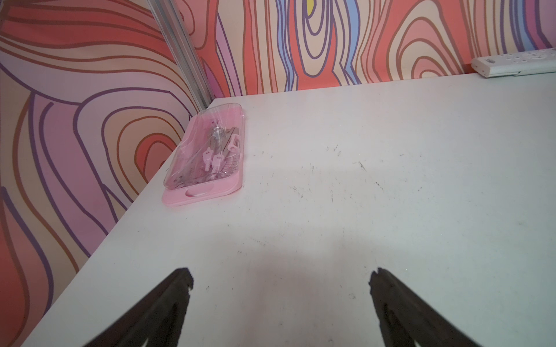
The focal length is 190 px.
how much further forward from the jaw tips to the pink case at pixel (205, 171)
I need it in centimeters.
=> 18.2 centimeters.
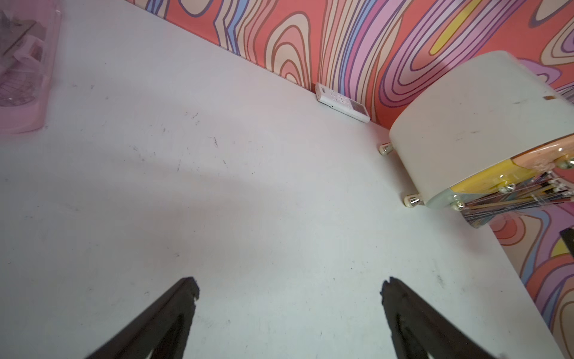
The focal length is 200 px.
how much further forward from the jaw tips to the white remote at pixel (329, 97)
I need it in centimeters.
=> 41.2 centimeters.
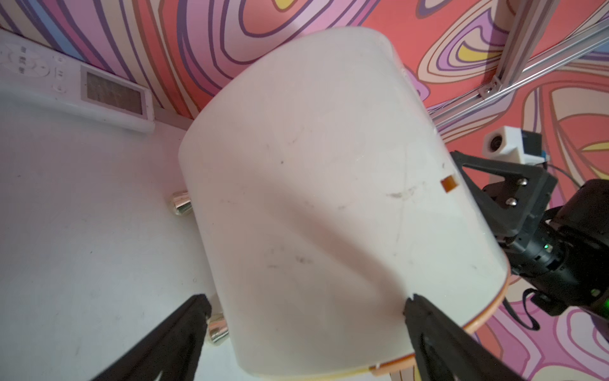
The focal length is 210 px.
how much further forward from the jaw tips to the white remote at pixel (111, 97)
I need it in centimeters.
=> 15.9 centimeters.
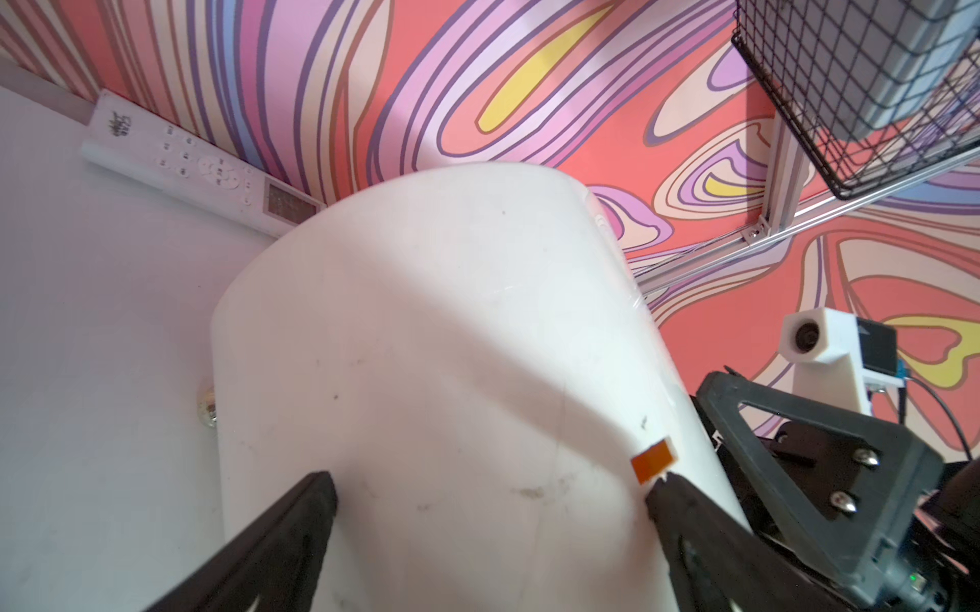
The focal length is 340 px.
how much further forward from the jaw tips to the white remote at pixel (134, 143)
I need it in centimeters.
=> 17.6 centimeters.
